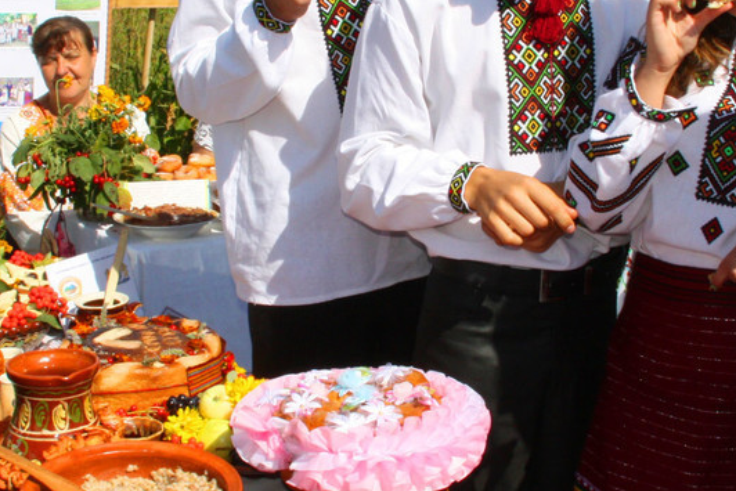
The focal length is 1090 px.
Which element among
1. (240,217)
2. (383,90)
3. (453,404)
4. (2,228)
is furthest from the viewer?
(2,228)

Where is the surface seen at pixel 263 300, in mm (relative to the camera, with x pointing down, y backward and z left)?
(152, -3014, 290)

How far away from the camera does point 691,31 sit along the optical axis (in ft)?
7.11

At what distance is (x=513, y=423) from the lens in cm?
256

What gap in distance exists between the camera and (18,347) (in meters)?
3.15

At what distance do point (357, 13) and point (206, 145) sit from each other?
2.73m

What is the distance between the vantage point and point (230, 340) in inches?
177

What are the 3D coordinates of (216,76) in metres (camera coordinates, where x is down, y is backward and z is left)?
(-0.44, -2.79, 0.39)

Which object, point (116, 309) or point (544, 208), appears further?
point (116, 309)

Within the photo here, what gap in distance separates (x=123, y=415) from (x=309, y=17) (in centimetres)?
115

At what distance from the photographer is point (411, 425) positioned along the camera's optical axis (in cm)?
198

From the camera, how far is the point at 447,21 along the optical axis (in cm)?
251

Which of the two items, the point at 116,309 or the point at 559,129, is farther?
the point at 116,309

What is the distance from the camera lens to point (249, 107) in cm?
287

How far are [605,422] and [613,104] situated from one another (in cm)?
74

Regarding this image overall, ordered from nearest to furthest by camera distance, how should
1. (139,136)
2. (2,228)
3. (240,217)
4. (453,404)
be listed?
(453,404) → (240,217) → (139,136) → (2,228)

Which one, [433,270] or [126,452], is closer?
[126,452]

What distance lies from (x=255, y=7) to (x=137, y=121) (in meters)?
2.91

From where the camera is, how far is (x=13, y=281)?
362cm

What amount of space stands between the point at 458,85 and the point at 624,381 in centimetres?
77

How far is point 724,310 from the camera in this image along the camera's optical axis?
7.46ft

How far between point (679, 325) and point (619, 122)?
46 cm

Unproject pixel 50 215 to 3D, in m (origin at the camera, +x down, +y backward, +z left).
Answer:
(-0.15, -5.22, 1.53)
